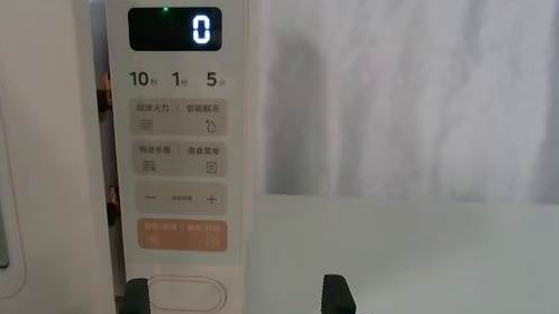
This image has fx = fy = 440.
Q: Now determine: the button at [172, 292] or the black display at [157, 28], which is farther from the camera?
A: button
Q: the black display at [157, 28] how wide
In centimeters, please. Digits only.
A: 2.4
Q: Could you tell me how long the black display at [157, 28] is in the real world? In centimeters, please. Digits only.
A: 5.2
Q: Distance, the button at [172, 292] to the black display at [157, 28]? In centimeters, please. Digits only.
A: 17.7
